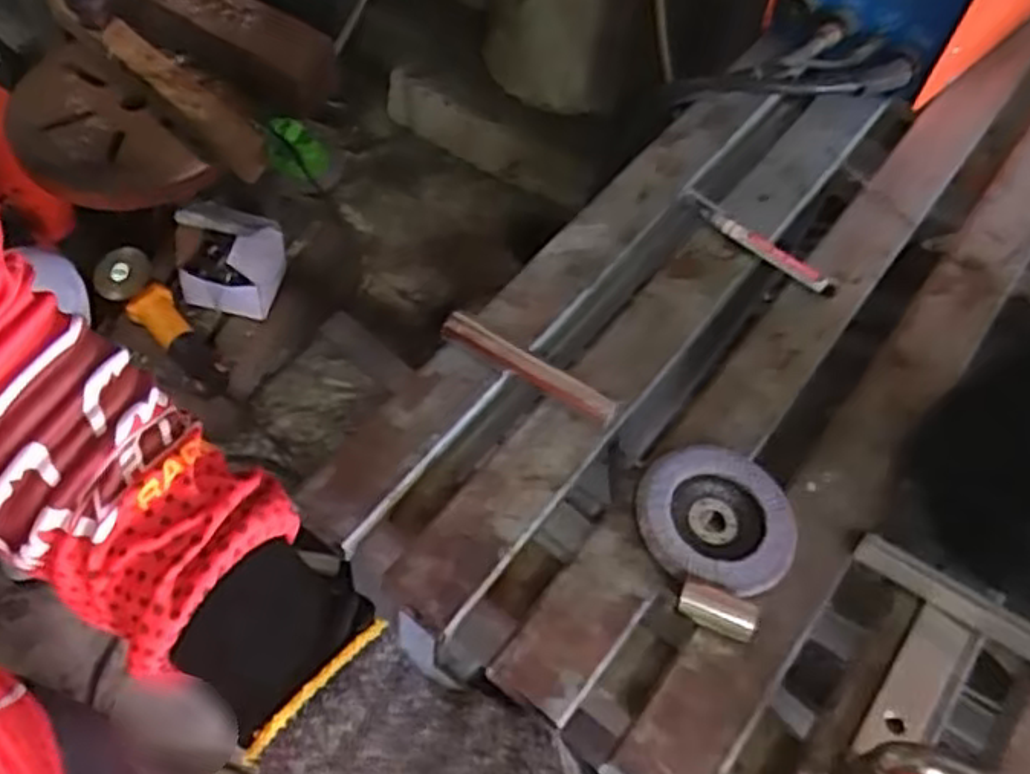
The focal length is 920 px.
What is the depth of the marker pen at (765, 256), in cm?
67.1
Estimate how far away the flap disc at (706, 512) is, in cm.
54.6
